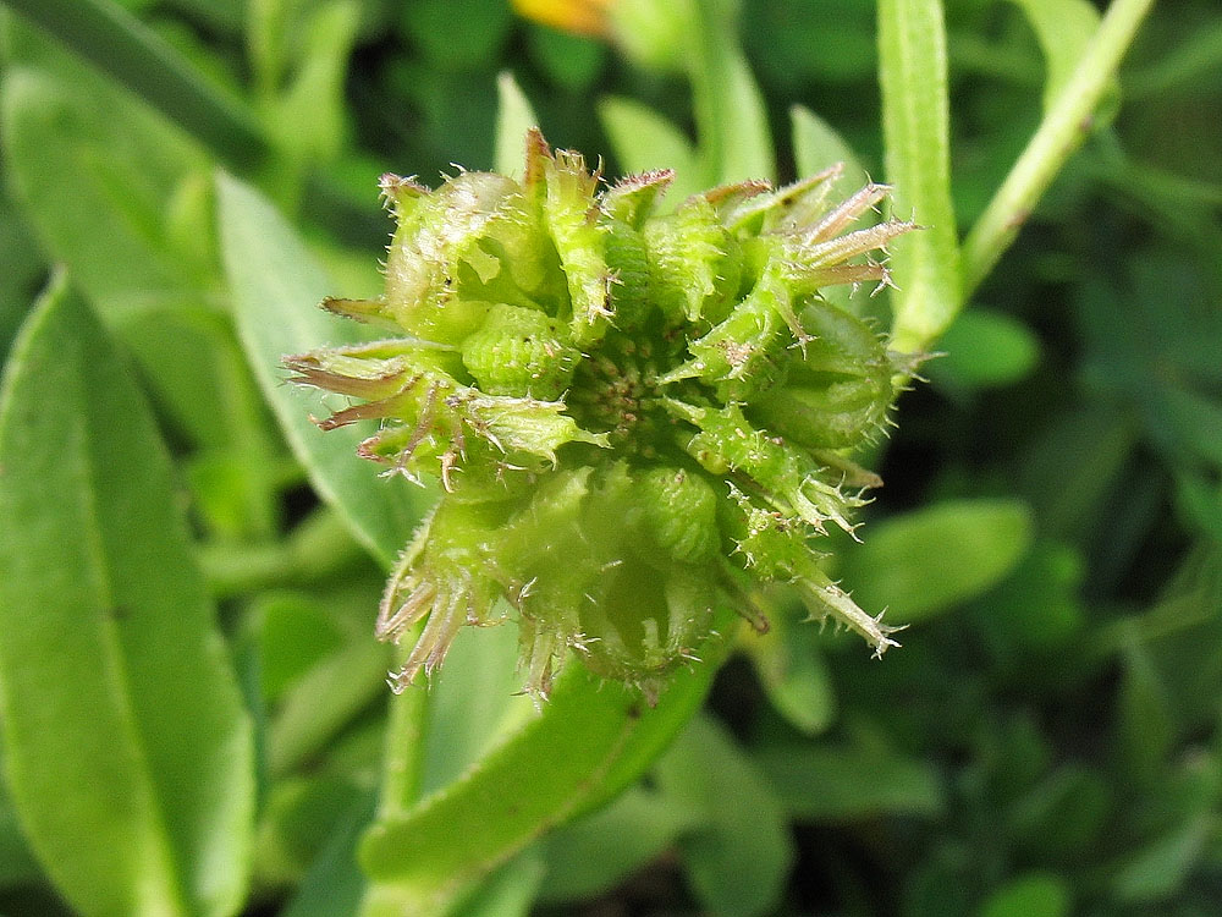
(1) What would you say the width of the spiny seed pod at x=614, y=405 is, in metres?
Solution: I'd put it at 0.018 m.
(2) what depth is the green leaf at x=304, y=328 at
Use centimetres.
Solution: 8.0 cm from the camera.
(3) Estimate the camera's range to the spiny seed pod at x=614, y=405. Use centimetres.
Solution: Depth: 6.3 cm.
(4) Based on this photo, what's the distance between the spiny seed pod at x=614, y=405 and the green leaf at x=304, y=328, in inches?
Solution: 0.9 in or so.
